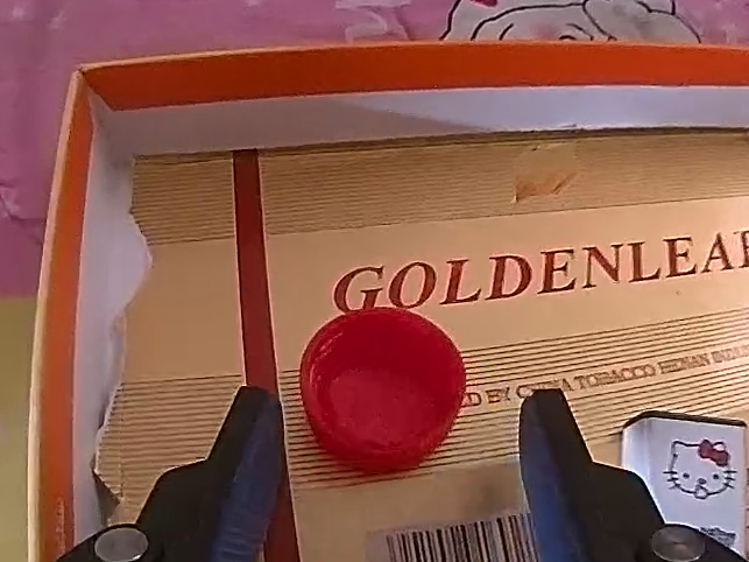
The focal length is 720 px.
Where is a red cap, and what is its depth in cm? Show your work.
Position in the image: (383, 381)
Edge pixels: (382, 308), (382, 472)
Size in the image = 472 - 308 = 164 px
Actual size ≈ 3.1 cm
Distance from the camera = focal length × actual size / size in the image = 720 × 3.1 / 164 = 13.6 cm
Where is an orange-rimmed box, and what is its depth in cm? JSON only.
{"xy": [247, 109], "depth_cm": 16.4}
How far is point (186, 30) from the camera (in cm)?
20.4
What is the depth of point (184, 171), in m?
0.170
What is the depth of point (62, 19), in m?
0.202
